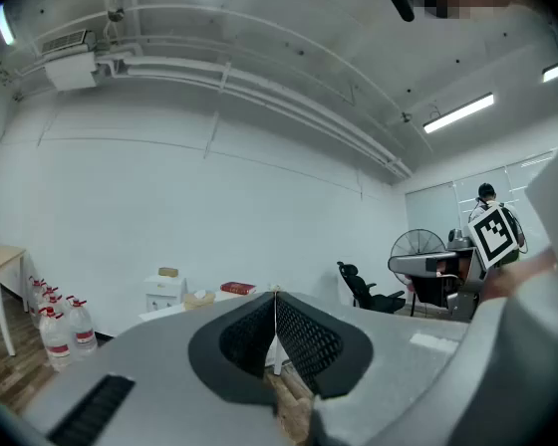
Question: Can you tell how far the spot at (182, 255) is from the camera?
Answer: Approximately 1295 millimetres

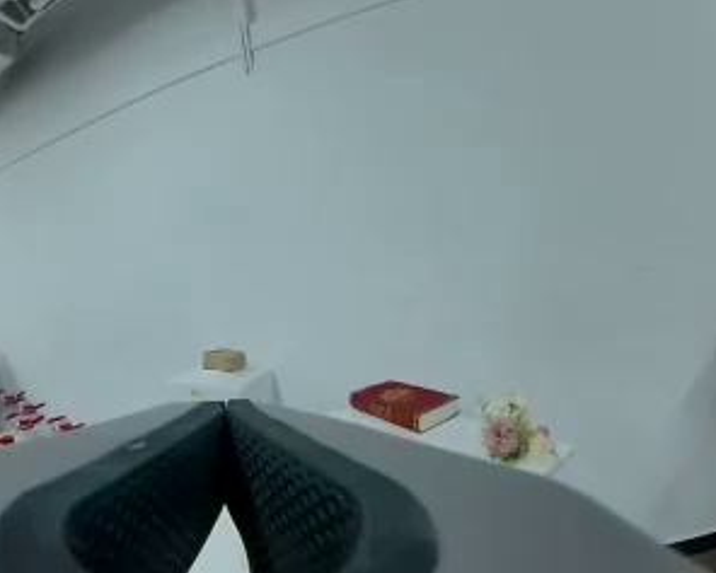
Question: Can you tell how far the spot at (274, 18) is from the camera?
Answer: Approximately 1308 millimetres

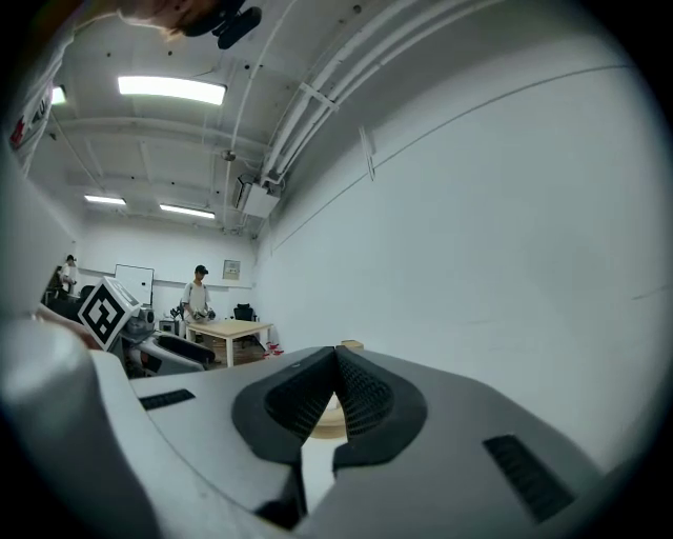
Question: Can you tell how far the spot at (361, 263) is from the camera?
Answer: Approximately 1143 millimetres

